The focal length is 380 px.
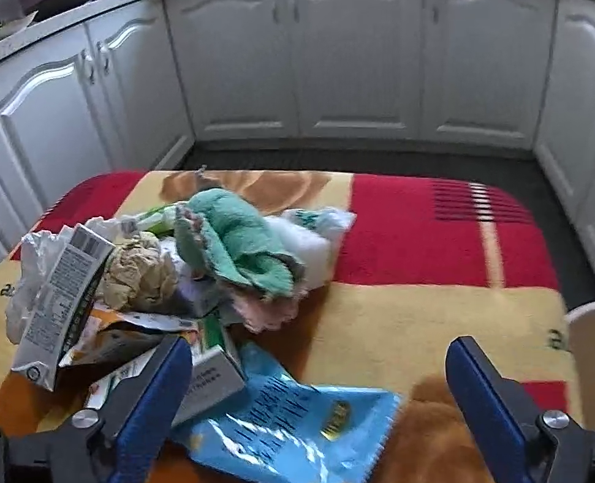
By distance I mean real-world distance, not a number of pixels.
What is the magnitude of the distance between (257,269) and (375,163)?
1.208 m

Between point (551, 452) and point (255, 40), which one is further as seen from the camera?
point (255, 40)

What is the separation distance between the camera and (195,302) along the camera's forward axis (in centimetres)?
24.7

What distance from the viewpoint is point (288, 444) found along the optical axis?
0.184 metres

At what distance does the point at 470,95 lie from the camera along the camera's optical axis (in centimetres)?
117.8

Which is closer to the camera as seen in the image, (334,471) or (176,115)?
(334,471)

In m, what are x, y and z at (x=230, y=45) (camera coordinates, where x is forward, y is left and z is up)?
(1.225, 0.249, 0.707)

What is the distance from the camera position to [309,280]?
10.03 inches

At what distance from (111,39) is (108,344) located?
1.064 m

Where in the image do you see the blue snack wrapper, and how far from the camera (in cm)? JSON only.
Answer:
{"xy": [303, 432], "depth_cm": 18.9}

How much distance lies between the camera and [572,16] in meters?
0.771

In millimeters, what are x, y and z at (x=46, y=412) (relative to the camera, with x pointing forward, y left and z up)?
(221, 193, -130)

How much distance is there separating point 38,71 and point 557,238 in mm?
1493

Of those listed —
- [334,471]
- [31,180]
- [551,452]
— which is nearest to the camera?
[551,452]

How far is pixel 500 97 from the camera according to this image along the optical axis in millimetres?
1149

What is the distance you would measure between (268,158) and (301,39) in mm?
486

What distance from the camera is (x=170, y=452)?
0.654 ft

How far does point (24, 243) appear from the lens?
7.91 inches
